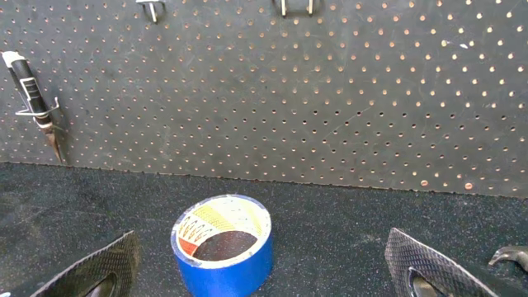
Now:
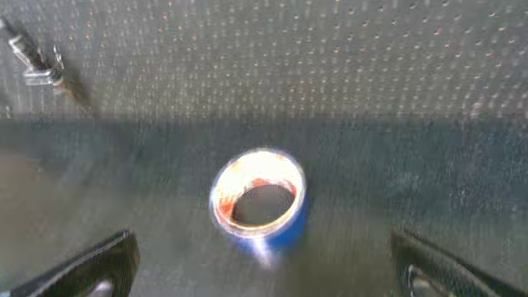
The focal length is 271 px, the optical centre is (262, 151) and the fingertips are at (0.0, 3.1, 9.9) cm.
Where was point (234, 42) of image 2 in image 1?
[220, 107]
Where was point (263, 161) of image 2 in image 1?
[232, 203]
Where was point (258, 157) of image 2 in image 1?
[228, 198]
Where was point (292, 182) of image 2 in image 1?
[258, 224]
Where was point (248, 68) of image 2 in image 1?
[228, 132]
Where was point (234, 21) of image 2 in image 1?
[223, 90]
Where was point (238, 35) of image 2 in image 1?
[224, 102]
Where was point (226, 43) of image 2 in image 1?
[213, 107]
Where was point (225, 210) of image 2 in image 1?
[185, 247]
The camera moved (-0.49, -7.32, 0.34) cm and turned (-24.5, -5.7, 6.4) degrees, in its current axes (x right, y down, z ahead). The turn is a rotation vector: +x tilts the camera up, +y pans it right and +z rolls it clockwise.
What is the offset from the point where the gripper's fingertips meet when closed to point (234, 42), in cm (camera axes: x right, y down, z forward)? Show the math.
In image 1: (220, 107)
Lens distortion: small
With the camera's turn undone = (220, 107) rotated by (24.5, 5.7, -6.4) degrees = (230, -23)
Shift in y = -23 - 42 = -65 px
Pixels from centre = -23 - 151 = -174 px
Depth = (focal length * move down - pixels from centre * move ahead) / shift = (271 * (-7.32) - (-174) * 0.34) / (-65) = (-1983.72 - (-59.16)) / (-65) = -1924.56 / (-65) = 29.6 cm
Right of the camera = (x - centre x) * depth / focal length = (234 - 262) * 29.6 / 271 = -3.1 cm
Down from the camera = (y - centre y) * depth / focal length = (42 - 151) * 29.6 / 271 = -11.9 cm
From the fingertips = (right, down, depth) - fingertips = (-3.1, -11.9, 29.6) - (0.0, 3.1, 9.9) = (-3.1, -15.0, 19.7) cm
Would the fingertips close on that exact spot? no
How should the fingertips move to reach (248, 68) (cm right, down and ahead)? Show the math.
In image 1: (228, 132)
Lens distortion: small
With the camera's turn undone = (228, 132) rotated by (24.5, 5.7, -6.4) degrees = (244, 8)
Shift in y = 8 - 68 = -60 px
Pixels from centre = 8 - 151 = -143 px
Depth = (focal length * move down - pixels from centre * move ahead) / shift = (271 * (-7.32) - (-143) * 0.34) / (-60) = (-1983.72 - (-48.62)) / (-60) = -1935.1 / (-60) = 32.3 cm
Right of the camera = (x - centre x) * depth / focal length = (248 - 262) * 32.3 / 271 = -1.7 cm
Down from the camera = (y - centre y) * depth / focal length = (68 - 151) * 32.3 / 271 = -9.9 cm
From the fingertips = (right, down, depth) - fingertips = (-1.7, -9.9, 32.3) - (0.0, 3.1, 9.9) = (-1.7, -13.0, 22.4) cm
Would the fingertips close on that exact spot? no
